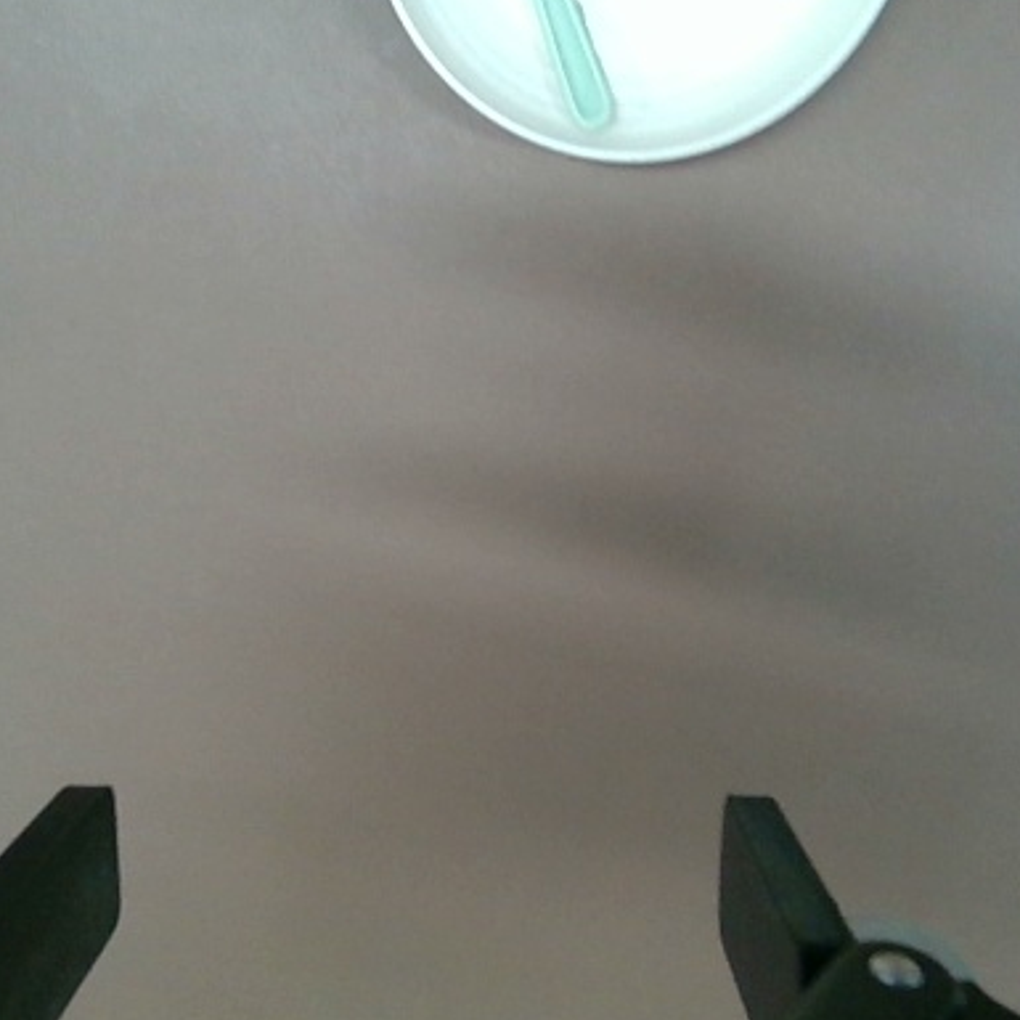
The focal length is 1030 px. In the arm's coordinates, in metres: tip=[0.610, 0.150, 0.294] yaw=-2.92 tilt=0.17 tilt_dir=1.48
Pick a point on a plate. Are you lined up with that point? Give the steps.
Plate: at (716, 54)
Spot straight below the gripper: (495, 442)
Offset right in the picture ≈ 0.090 m
Offset up in the picture ≈ 0.157 m
Picture right, in the arm's axes = (cos(yaw), sin(yaw)) = (cos(-2.92), sin(-2.92)) = (-0.976, -0.220)
Picture up, in the arm's axes = (-sin(yaw), cos(yaw)) = (0.220, -0.976)
Move = offset right × picture right + offset up × picture up = 0.090 × (-0.976, -0.220) + 0.157 × (0.220, -0.976) = (-0.053, -0.173) m
New position = tip + move = (0.610, 0.150) + (-0.053, -0.173) = (0.557, -0.023) m
Length of the move = √((-0.053)² + (-0.173)²) = 0.181 m
Lined up (within 0.02 m)? 0.181 ≥ 0.02, so no
